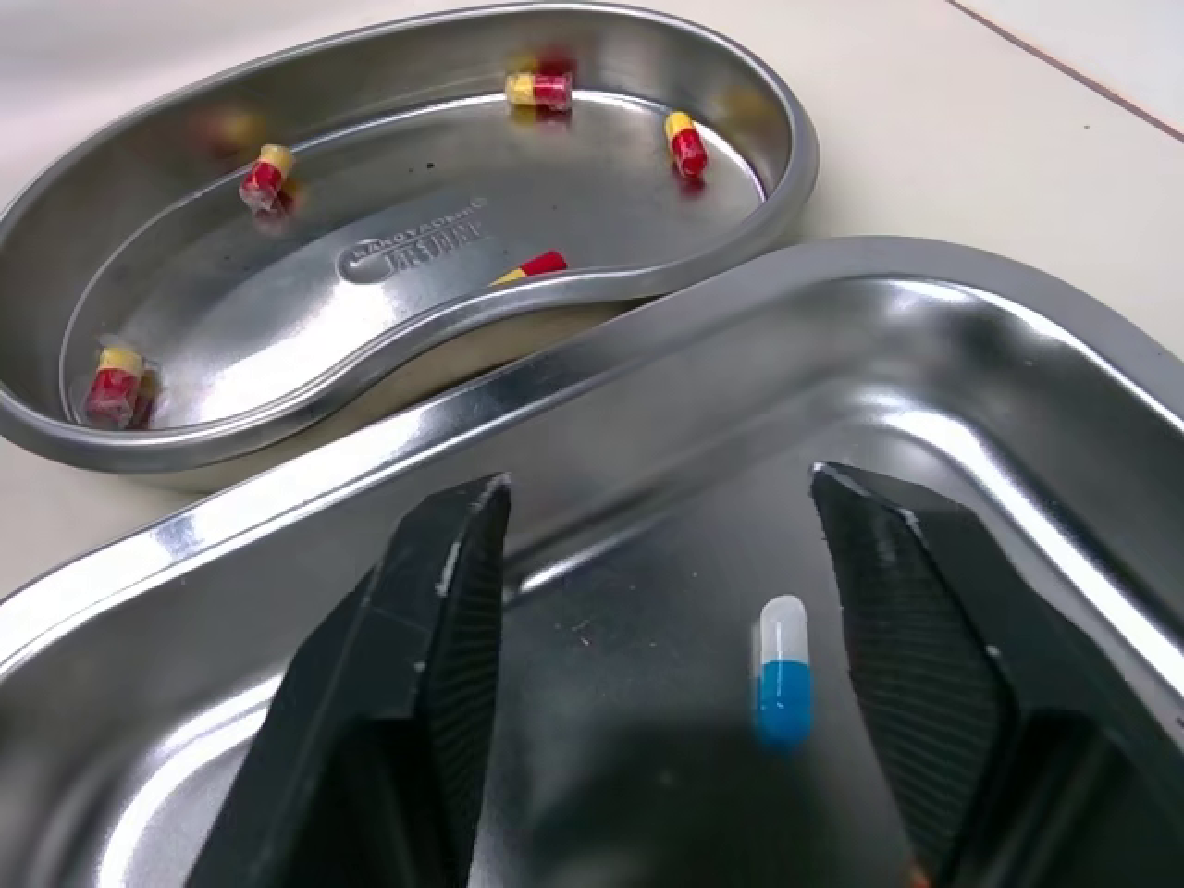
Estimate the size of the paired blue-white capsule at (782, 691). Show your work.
Physical size: about 2.5 cm
Edge pixels: (779, 596), (784, 748)
Size in the image = sqrt((784 - 779)^2 + (748 - 596)^2) = 152 px
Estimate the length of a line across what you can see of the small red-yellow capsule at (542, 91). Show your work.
Physical size: about 1.9 cm
Edge pixels: (505, 91), (570, 91)
Size in the image = 570 - 505 = 65 px
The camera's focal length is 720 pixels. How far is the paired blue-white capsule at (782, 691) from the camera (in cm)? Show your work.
Distance = focal length * physical size / size in the image = 720 * 2.5 / 152 = 11.8 cm
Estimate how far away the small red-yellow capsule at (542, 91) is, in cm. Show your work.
Distance = focal length * physical size / size in the image = 720 * 1.9 / 65 = 21.0 cm
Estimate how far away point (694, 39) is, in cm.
18.9
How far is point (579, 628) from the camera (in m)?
0.124
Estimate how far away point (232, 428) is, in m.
0.129
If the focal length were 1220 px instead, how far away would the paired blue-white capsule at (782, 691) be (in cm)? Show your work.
Distance = focal length * physical size / size in the image = 1220 * 2.5 / 152 = 20.1 cm
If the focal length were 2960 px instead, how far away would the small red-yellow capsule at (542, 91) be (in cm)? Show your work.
Distance = focal length * physical size / size in the image = 2960 * 1.9 / 65 = 86.5 cm
